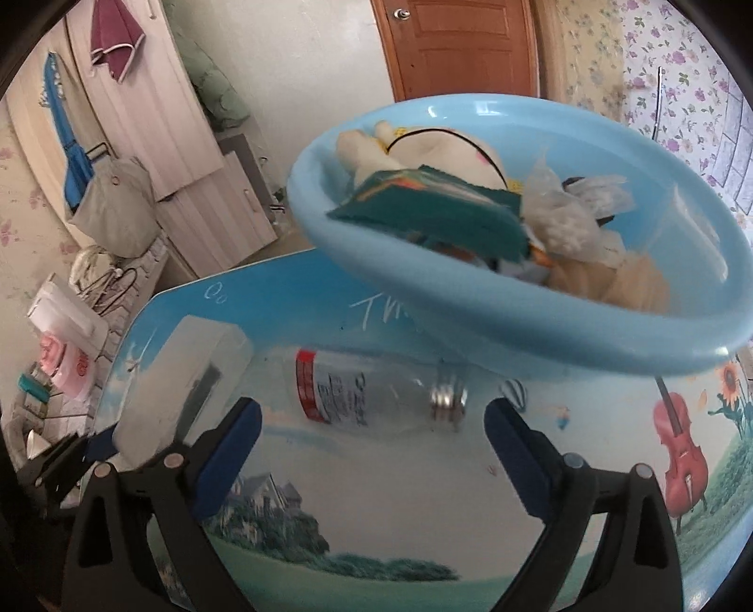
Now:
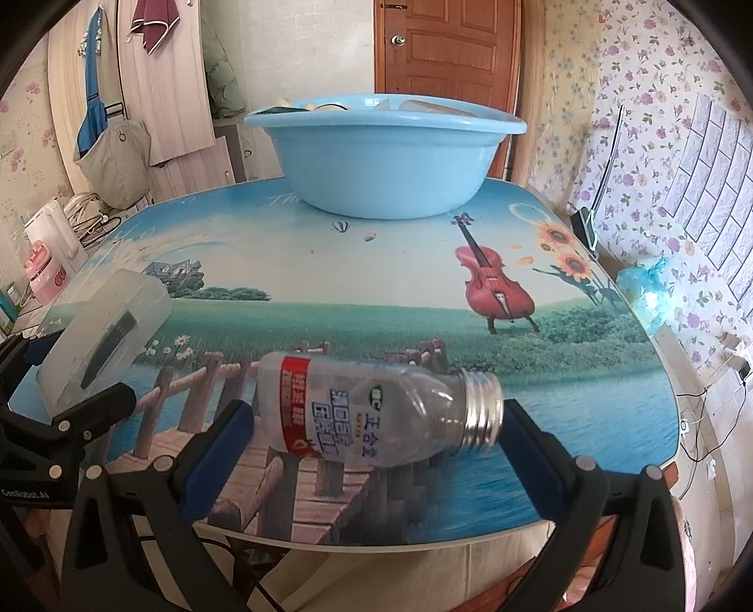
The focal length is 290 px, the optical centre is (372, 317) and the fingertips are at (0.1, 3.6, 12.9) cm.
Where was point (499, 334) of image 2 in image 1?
[681, 533]
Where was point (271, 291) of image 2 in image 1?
[458, 563]
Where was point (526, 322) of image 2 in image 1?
[701, 504]
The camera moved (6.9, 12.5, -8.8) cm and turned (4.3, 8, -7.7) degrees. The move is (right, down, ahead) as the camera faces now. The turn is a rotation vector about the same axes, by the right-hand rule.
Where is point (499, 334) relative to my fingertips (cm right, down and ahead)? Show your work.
Same point in image 1: (681, 533)
Lens distortion: too large to triangulate
Estimated depth ~ 14.1 cm
Right of the camera ~ 6.6 cm
Down from the camera ~ 0.9 cm
Offset = (right, down, depth) - fingertips = (6.6, 0.9, 14.1) - (0.1, 3.6, 12.9) = (6.5, -2.7, 1.2) cm
Would closing now pinch that exact spot? no
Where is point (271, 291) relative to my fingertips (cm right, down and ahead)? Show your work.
Same point in image 1: (458, 563)
Lens distortion: too large to triangulate
Estimated depth ~ 16.6 cm
Right of the camera ~ -6.1 cm
Down from the camera ~ -1.6 cm
Offset = (right, down, depth) - fingertips = (-6.1, -1.6, 16.6) - (0.1, 3.6, 12.9) = (-6.2, -5.2, 3.7) cm
Would closing now pinch that exact spot? no
